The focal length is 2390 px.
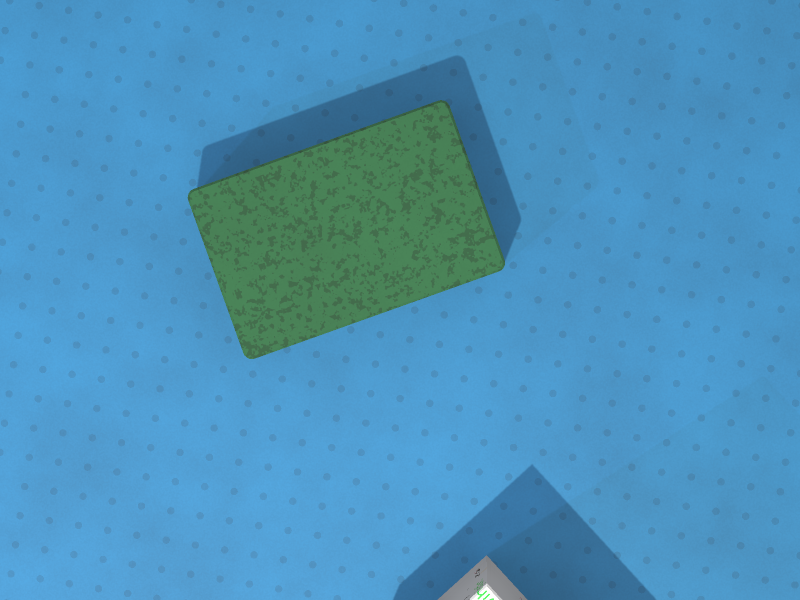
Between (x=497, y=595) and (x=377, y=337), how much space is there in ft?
0.421

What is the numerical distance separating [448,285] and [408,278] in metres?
0.016

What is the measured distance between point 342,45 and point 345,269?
9.5 cm

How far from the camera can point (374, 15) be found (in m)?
0.977

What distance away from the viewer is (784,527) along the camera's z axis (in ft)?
3.216

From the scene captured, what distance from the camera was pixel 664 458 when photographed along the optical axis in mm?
981

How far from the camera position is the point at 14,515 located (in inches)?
39.00

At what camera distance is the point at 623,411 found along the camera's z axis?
0.980m

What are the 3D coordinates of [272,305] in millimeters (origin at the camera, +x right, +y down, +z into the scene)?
(-51, 2, 955)

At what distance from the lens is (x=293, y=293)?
0.955m

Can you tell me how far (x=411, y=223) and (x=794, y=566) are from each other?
212 mm

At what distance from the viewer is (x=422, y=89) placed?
3.206 ft

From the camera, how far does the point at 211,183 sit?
955 millimetres

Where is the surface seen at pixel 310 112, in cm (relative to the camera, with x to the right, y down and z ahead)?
(-3.7, -7.7, 97.9)

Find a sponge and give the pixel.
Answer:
(346, 229)
